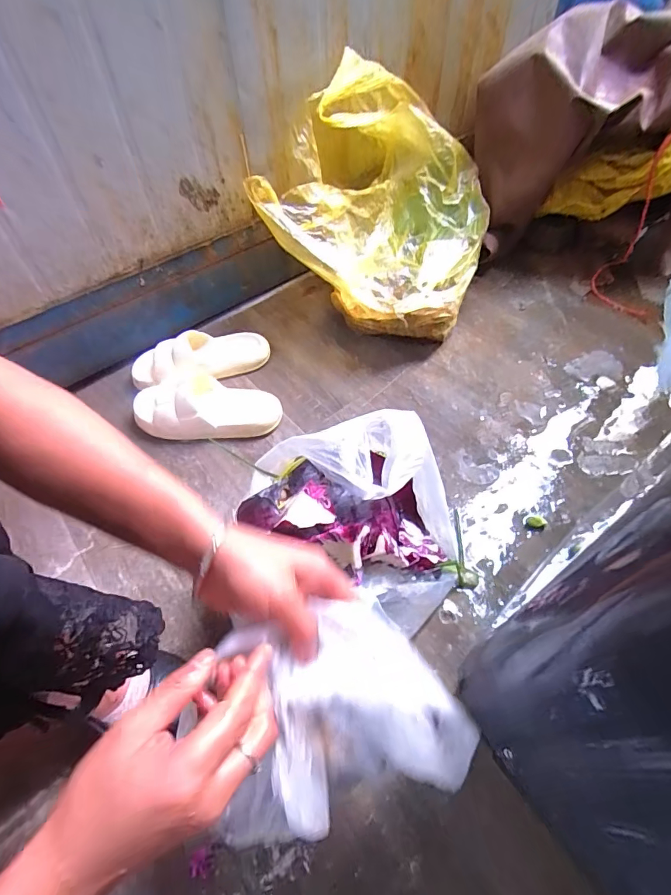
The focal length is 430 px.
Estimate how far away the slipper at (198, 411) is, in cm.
70.6
